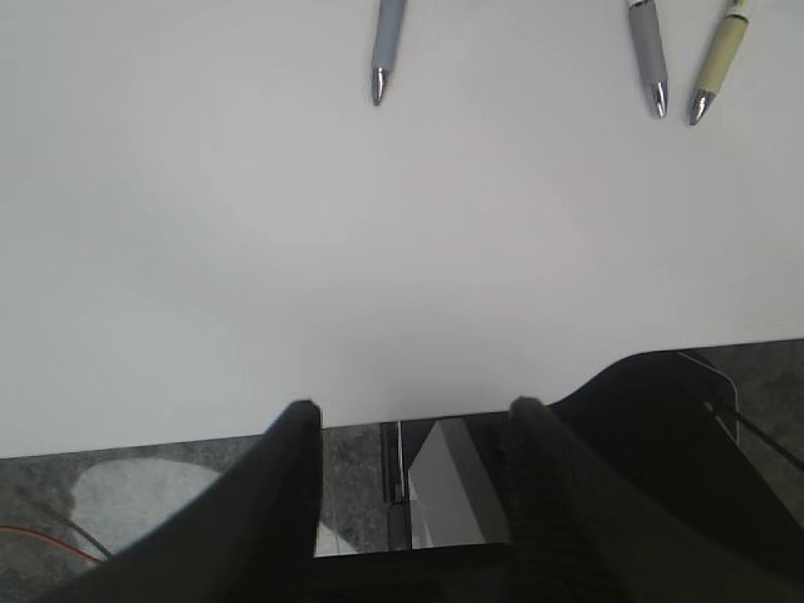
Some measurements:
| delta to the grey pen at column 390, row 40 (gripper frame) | Left by 10 millimetres / up by 74 millimetres / forward by 213 millimetres. |
